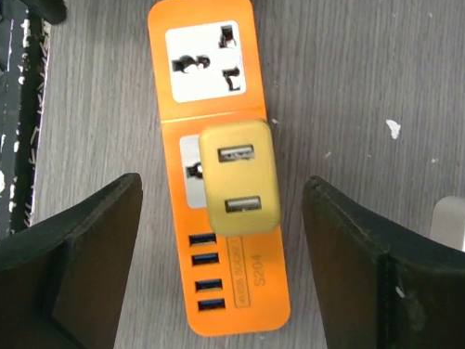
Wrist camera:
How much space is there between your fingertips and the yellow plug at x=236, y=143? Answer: 19 mm
